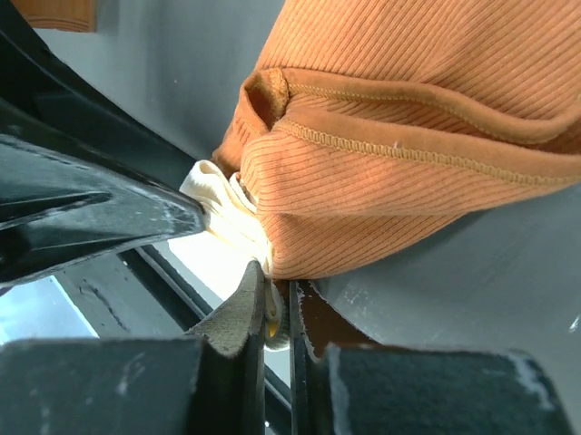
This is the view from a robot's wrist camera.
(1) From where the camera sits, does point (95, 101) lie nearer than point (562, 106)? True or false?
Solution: False
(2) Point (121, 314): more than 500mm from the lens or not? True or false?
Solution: False
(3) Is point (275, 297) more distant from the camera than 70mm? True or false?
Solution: True
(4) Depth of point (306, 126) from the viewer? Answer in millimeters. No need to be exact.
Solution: 101mm
